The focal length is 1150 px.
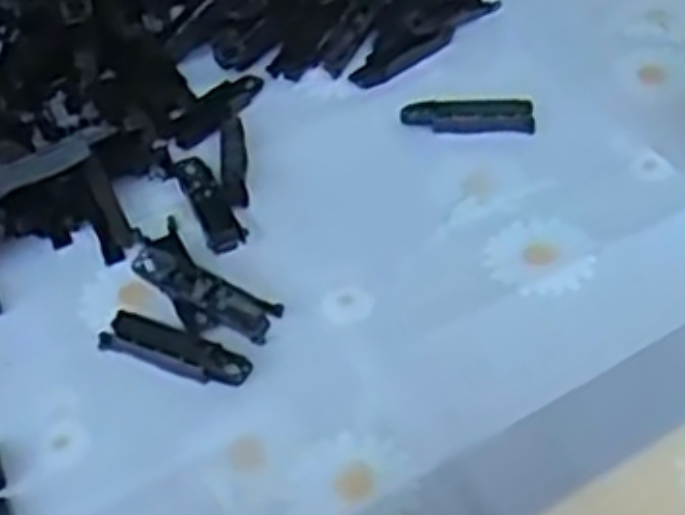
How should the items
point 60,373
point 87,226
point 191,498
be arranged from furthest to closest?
point 87,226 → point 60,373 → point 191,498

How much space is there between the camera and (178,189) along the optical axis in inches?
20.76

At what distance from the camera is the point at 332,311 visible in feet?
1.569

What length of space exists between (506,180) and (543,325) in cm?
9.1

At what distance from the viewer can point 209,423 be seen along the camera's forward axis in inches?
17.53

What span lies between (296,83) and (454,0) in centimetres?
9.9

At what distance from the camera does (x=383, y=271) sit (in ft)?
1.616

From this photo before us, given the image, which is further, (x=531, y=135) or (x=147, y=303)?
(x=531, y=135)

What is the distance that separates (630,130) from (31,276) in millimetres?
284

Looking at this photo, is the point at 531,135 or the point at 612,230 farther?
the point at 531,135

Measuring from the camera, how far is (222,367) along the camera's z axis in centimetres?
46.0

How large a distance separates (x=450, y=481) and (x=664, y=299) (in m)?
0.127

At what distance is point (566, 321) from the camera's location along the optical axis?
0.470 m

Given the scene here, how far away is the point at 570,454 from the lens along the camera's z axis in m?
0.420

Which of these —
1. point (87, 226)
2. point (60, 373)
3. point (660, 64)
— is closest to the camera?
point (60, 373)

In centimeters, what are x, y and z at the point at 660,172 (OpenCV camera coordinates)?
(14.7, -3.9, 52.1)

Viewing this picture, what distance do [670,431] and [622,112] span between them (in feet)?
0.632

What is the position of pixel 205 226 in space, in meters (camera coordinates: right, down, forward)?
(-0.060, -0.014, 0.510)

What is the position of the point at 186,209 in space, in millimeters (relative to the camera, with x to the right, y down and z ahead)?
(-70, -22, 520)

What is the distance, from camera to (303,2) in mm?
613

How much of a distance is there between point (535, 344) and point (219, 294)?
0.431ft

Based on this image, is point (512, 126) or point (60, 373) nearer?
point (60, 373)

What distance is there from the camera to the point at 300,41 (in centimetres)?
60.8
